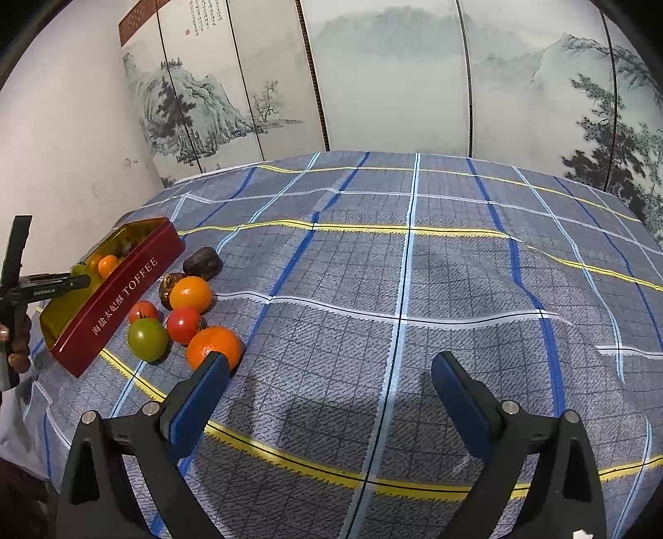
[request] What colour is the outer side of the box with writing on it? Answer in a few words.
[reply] Dark red
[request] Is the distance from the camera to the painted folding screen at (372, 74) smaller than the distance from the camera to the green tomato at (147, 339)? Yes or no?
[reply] No.
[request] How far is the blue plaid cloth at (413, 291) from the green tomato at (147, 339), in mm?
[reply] 211 mm.
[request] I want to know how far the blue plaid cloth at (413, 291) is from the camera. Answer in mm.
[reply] 187 mm.
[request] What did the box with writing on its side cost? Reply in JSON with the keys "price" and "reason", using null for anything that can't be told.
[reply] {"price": null, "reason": "The photo doesn't show what the box cost."}
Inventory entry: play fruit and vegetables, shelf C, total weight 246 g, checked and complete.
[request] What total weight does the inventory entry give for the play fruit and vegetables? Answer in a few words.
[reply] 246 g
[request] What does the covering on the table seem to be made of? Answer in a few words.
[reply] Woven fabric
